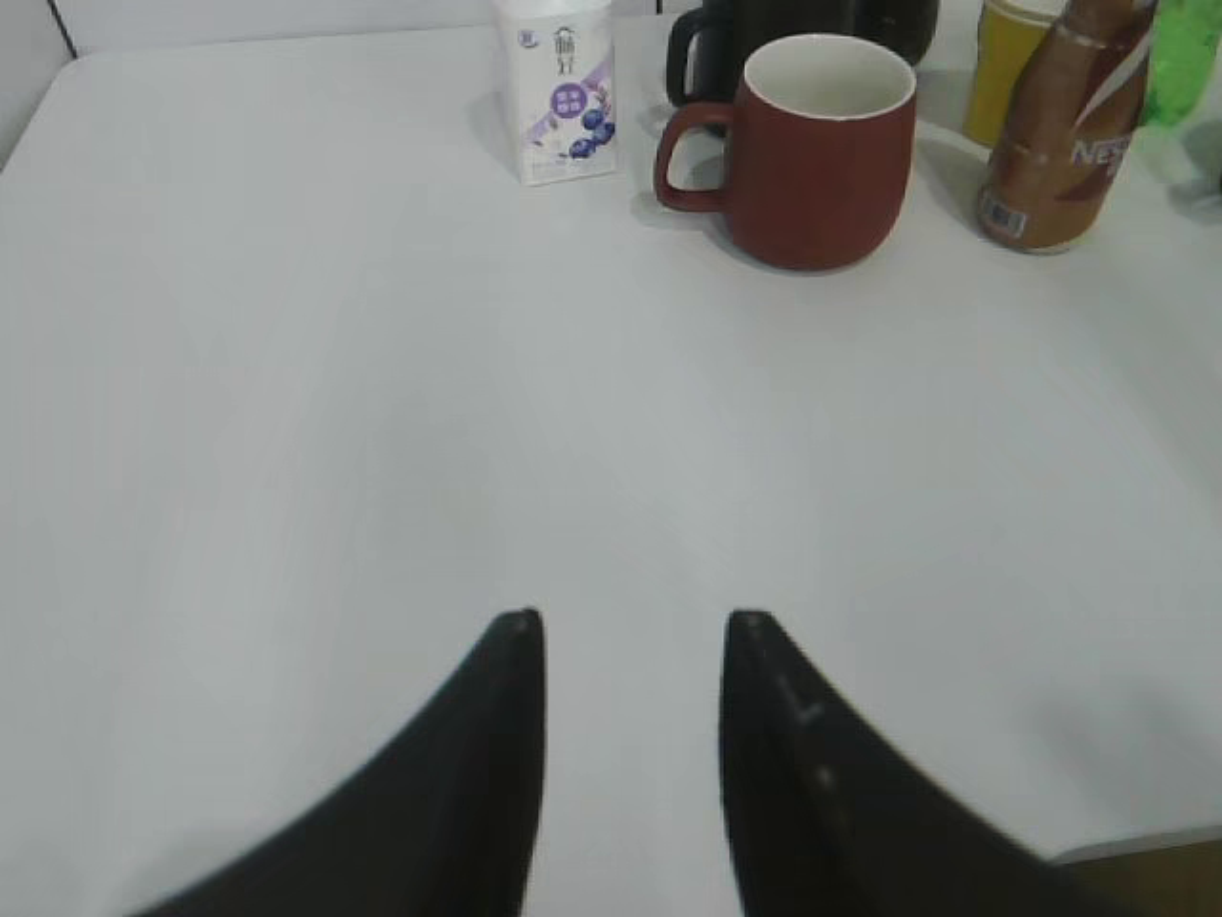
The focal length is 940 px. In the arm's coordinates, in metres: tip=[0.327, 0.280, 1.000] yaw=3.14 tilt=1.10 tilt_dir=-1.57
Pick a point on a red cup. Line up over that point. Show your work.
Red cup: pixel (821, 119)
Spot straight below the gripper: below the image
Error right in the image ≈ 0.083 m
Error up in the image ≈ 0.301 m
Image right, in the arm's axes = (cos(yaw), sin(yaw)) = (cos(3.14), sin(3.14)) = (-1.000, 0.002)
Image up, in the arm's axes = (-sin(yaw), cos(yaw)) = (-0.002, -1.000)
Move = error right * image right + error up * image up = 0.083 * (-1.000, 0.002) + 0.301 * (-0.002, -1.000) = (-0.084, -0.301) m
Target = tip + move = (0.327, 0.280) + (-0.084, -0.301) = (0.243, -0.021) m
Length of the move = sqrt((-0.084)^2 + (-0.301)^2) = 0.313 m
Lined up already (within 0.02 m)? 0.313 >= 0.02, so no
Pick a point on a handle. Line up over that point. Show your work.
Handle: pixel (701, 113)
Spot straight below the gripper: below the image
Error right in the image ≈ 0.036 m
Error up in the image ≈ 0.348 m
Image right, in the arm's axes = (cos(yaw), sin(yaw)) = (cos(3.14), sin(3.14)) = (-1.000, 0.002)
Image up, in the arm's axes = (-sin(yaw), cos(yaw)) = (-0.002, -1.000)
Move = error right * image right + error up * image up = 0.036 * (-1.000, 0.002) + 0.348 * (-0.002, -1.000) = (-0.037, -0.348) m
Target = tip + move = (0.327, 0.280) + (-0.037, -0.348) = (0.290, -0.068) m
Length of the move = sqrt((-0.037)^2 + (-0.348)^2) = 0.350 m
Lined up already (within 0.02 m)? 0.350 >= 0.02, so no
